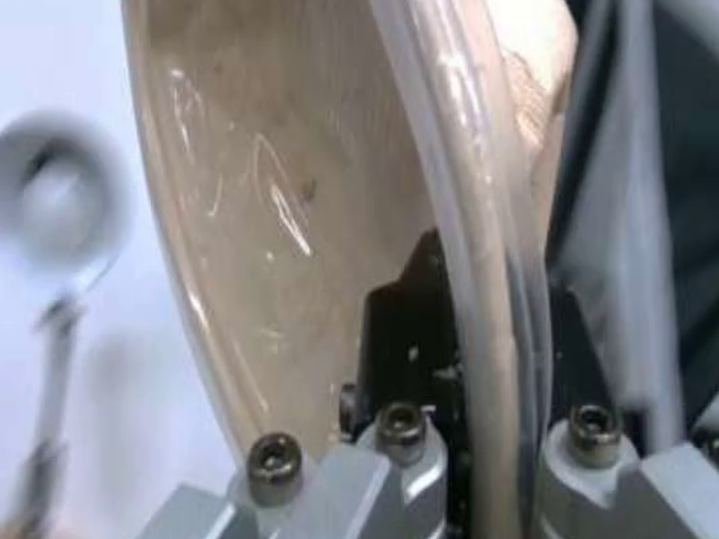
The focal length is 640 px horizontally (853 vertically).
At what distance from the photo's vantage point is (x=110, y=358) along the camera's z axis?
35.92 inches

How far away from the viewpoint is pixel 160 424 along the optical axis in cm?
86.8

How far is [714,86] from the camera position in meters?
1.124

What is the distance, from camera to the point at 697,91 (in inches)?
44.32

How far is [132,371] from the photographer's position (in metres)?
0.892

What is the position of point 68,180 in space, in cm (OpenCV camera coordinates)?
(-25.5, -5.9, 58.0)

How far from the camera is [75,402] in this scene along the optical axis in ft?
3.087

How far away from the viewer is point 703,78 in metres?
1.128

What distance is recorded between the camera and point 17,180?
0.564m

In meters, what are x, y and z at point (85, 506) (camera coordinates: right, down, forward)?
(-0.380, 0.247, 0.928)

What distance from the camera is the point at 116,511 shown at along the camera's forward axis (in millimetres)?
900
